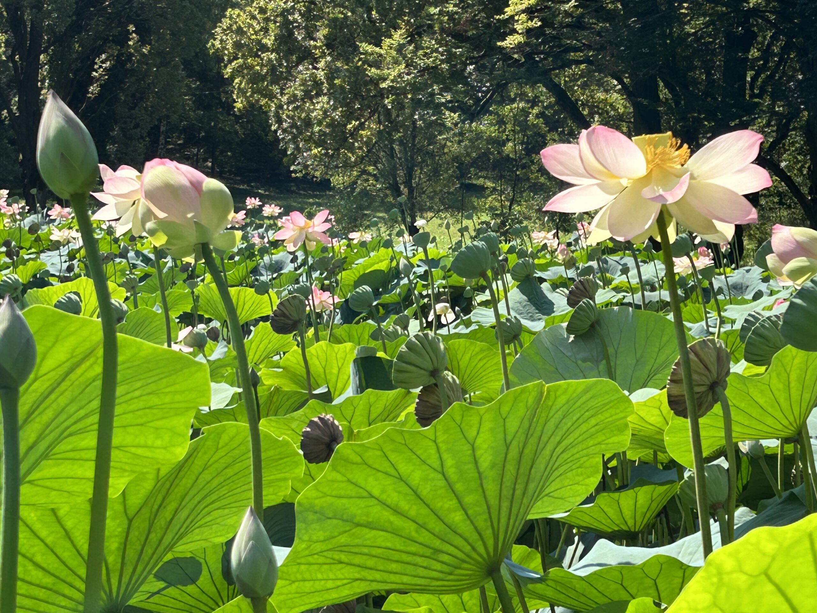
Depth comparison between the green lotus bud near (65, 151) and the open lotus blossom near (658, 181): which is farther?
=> open lotus blossom
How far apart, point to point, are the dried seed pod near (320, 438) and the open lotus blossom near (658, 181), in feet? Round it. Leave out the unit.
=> 2
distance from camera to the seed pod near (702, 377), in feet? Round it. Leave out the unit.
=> 4
